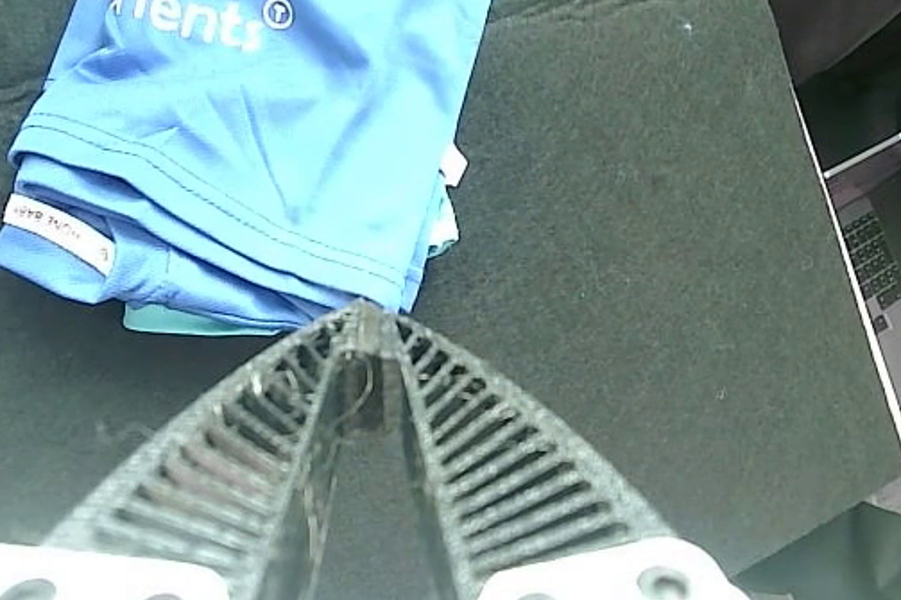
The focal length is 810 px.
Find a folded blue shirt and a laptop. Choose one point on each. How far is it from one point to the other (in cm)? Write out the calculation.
Folded blue shirt: pixel (271, 86), depth ≈ 32.4 cm
Laptop: pixel (889, 267), depth ≈ 92.8 cm
Offset in the image plane ≈ 61.5 cm
Depth offset = 92.8 − 32.4 = 60.4 cm
Distance = √(offset in the image plane² + depth offset²) = √(61.5² + 60.4²) = 86.2 cm
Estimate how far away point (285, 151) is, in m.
0.321
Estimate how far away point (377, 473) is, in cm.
35.2
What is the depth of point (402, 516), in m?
0.353
